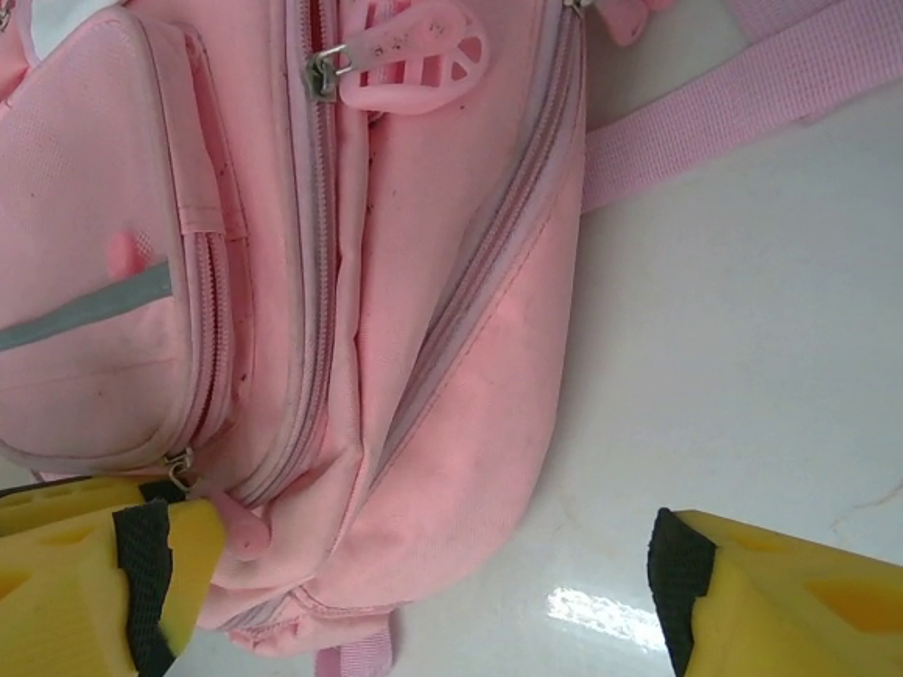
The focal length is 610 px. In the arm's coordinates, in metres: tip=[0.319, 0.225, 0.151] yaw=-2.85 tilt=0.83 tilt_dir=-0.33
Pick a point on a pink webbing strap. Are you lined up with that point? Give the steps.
Pink webbing strap: at (746, 95)
Spot straight below the gripper: (693, 417)
Error right in the image ≈ 0.015 m
Error up in the image ≈ 0.099 m
Image right, in the arm's axes = (cos(yaw), sin(yaw)) = (cos(-2.85), sin(-2.85)) = (-0.958, -0.287)
Image up, in the arm's axes = (-sin(yaw), cos(yaw)) = (0.287, -0.958)
Move = error right × image right + error up × image up = 0.015 × (-0.958, -0.287) + 0.099 × (0.287, -0.958) = (0.014, -0.099) m
Target = tip + move = (0.319, 0.225) + (0.014, -0.099) = (0.333, 0.126) m
Distance to move = √(0.014² + (-0.099)²) = 0.100 m
Lined up (within 0.02 m)? 0.100 ≥ 0.02, so no
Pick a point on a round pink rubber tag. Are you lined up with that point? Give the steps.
Round pink rubber tag: at (421, 44)
Spot straight below the gripper: (693, 417)
Error right in the image ≈ -0.046 m
Error up in the image ≈ 0.106 m
Image right, in the arm's axes = (cos(yaw), sin(yaw)) = (cos(-2.85), sin(-2.85)) = (-0.958, -0.287)
Image up, in the arm's axes = (-sin(yaw), cos(yaw)) = (0.287, -0.958)
Move = error right × image right + error up × image up = -0.046 × (-0.958, -0.287) + 0.106 × (0.287, -0.958) = (0.074, -0.088) m
Target = tip + move = (0.319, 0.225) + (0.074, -0.088) = (0.393, 0.137) m
Distance to move = √(0.074² + (-0.088)²) = 0.115 m
Lined up (within 0.02 m)? 0.115 ≥ 0.02, so no
